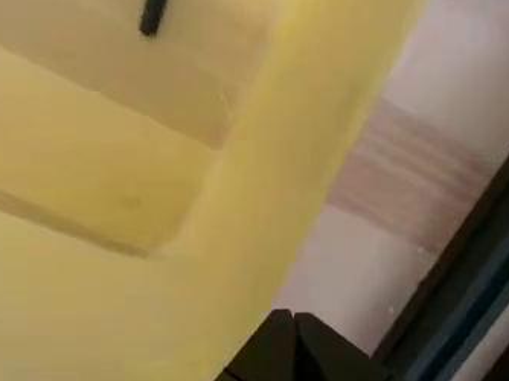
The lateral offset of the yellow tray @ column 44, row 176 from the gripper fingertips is 7.2 cm left.
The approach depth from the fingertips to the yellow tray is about 5.0 cm.
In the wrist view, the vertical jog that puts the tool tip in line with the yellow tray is 2.4 cm up.
